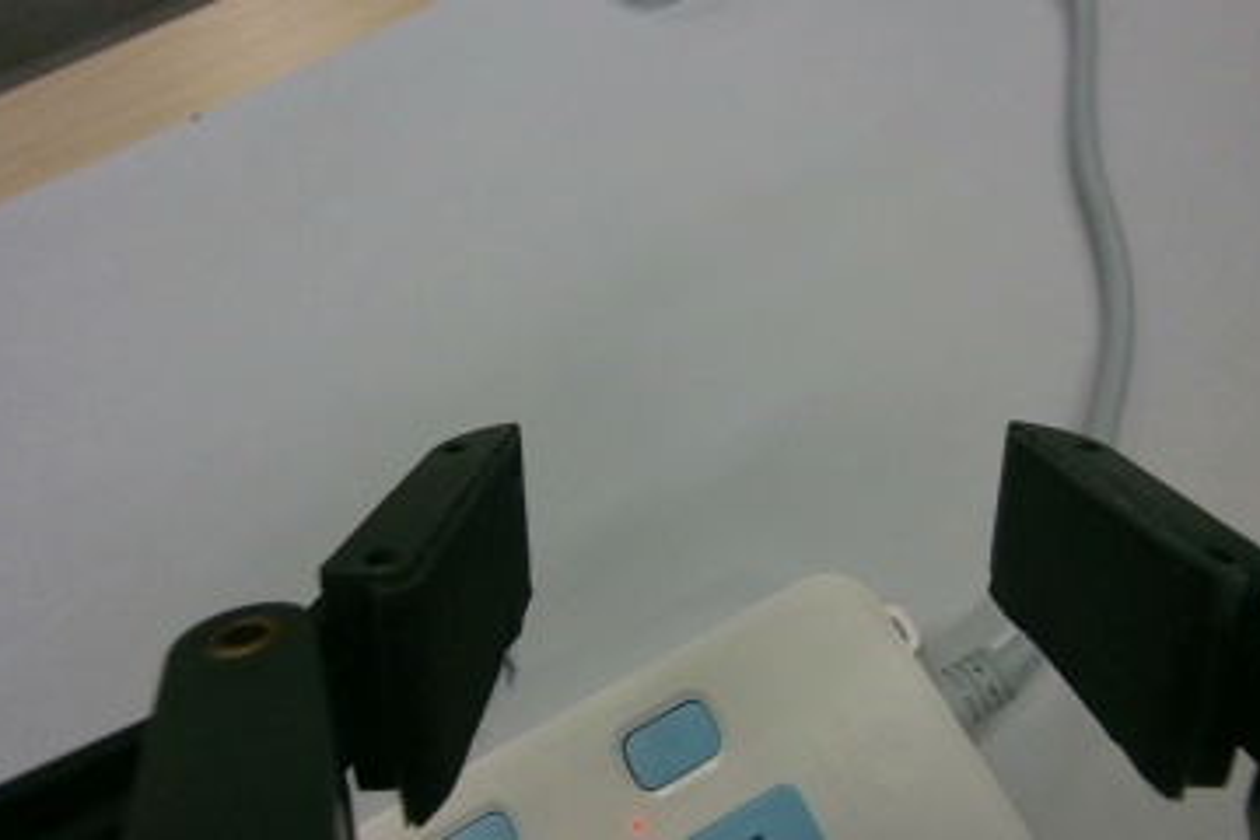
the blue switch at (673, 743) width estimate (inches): 0.5
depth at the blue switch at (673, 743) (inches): 5.7
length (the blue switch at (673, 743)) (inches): 0.7
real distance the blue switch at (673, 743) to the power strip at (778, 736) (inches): 0.8
